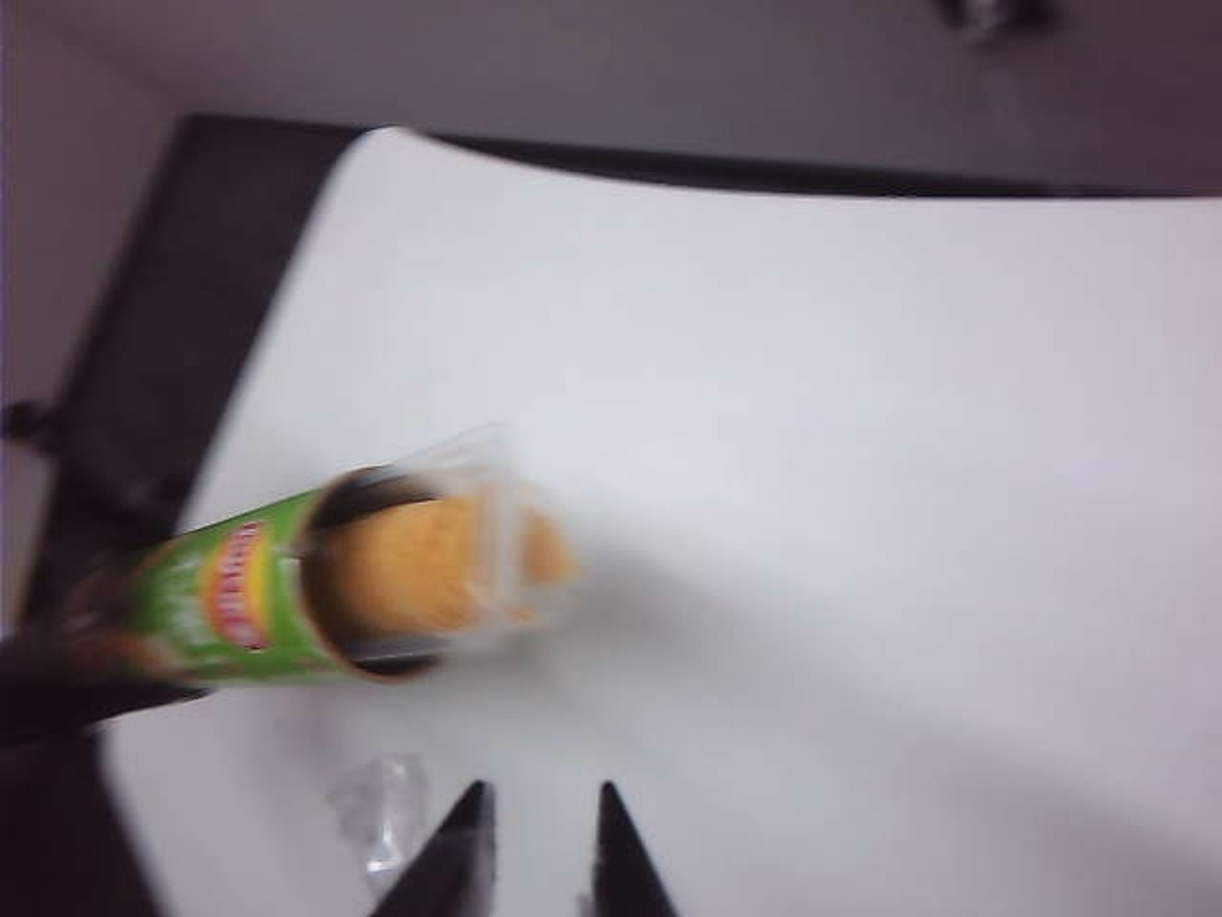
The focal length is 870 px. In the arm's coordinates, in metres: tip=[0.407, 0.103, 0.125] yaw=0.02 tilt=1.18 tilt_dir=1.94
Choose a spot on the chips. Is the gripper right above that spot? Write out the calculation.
Chips: at (422, 562)
Spot straight below the gripper: (1040, 880)
Gap right in the image ≈ -0.119 m
Gap up in the image ≈ 0.078 m
Image right, in the arm's axes = (cos(yaw), sin(yaw)) = (cos(0.02), sin(0.02)) = (1.000, 0.020)
Image up, in the arm's axes = (-sin(yaw), cos(yaw)) = (-0.020, 1.000)
Move = gap right × image right + gap up × image up = -0.119 × (1.000, 0.020) + 0.078 × (-0.020, 1.000) = (-0.121, 0.076) m
New position = tip + move = (0.407, 0.103) + (-0.121, 0.076) = (0.286, 0.179) m
Distance to move = √((-0.121)² + 0.076²) = 0.143 m
Lined up (within 0.02 m)? 0.143 ≥ 0.02, so no
